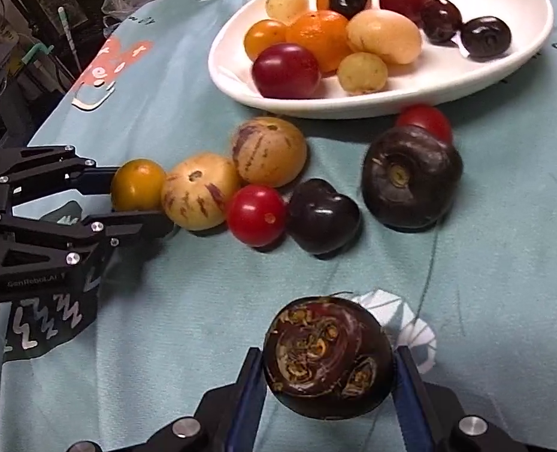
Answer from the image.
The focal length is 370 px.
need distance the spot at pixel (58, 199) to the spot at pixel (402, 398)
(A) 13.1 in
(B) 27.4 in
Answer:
(A) 13.1 in
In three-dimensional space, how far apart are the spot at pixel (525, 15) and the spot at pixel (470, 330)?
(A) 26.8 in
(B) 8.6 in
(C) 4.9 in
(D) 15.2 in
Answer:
(B) 8.6 in
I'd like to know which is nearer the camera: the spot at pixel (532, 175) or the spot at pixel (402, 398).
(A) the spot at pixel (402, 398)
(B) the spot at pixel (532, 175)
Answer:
(A) the spot at pixel (402, 398)
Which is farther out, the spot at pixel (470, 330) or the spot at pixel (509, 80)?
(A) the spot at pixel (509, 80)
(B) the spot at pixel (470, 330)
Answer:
(A) the spot at pixel (509, 80)
